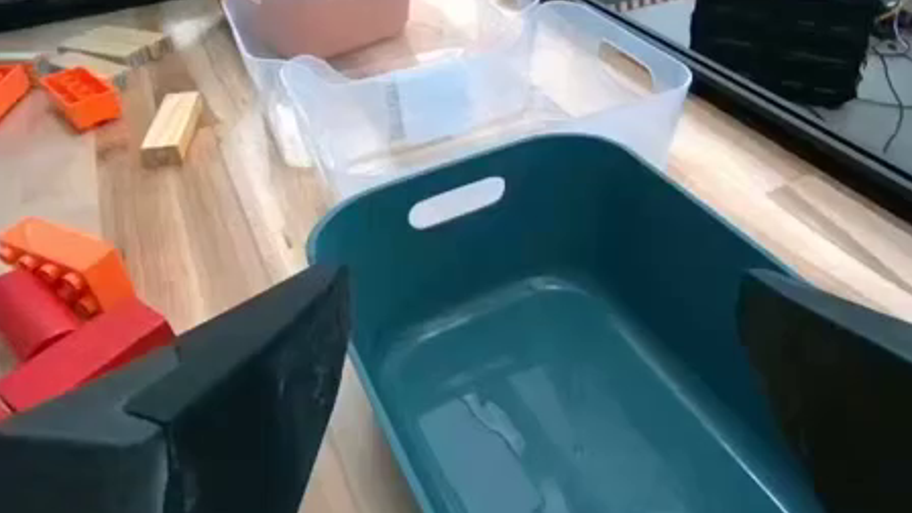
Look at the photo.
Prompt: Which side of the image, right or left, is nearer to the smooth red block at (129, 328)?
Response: left

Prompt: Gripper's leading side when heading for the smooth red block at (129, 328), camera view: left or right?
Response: left

